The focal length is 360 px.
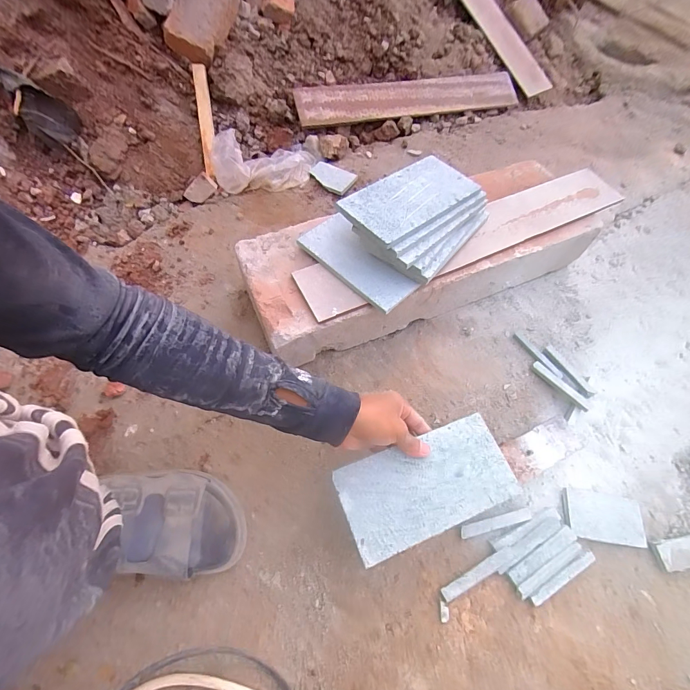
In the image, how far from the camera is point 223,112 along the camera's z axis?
81.4 cm

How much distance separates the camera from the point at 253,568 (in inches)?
16.96

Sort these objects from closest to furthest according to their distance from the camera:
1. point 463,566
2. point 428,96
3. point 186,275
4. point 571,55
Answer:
point 463,566, point 186,275, point 428,96, point 571,55

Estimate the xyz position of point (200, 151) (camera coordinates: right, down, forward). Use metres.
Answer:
(-0.316, -0.424, 0.787)

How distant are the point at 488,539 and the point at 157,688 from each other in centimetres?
40.1

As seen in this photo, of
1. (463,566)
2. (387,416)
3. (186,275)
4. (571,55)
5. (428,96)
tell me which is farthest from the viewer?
(571,55)

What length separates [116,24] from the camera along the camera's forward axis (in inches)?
28.46

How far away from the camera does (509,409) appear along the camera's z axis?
1.814ft

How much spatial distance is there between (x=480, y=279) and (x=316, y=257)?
26.8cm

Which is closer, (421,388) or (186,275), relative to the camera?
(421,388)

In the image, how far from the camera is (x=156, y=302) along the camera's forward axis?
1.051ft

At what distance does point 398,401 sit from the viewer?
41.1 cm

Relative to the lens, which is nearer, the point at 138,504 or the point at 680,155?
the point at 138,504

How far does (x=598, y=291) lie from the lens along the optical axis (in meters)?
0.69

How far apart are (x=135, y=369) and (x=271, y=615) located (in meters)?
0.32

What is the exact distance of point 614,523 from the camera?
469 mm

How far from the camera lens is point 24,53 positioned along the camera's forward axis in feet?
2.12

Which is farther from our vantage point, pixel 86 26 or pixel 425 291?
pixel 86 26

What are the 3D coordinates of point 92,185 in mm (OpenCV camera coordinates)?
(-511, -323, 727)

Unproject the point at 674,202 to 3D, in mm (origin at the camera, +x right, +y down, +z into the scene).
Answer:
(778, -336, 847)

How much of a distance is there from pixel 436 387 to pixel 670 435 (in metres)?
0.36

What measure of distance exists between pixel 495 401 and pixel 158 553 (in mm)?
488

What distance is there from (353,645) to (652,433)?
1.713ft
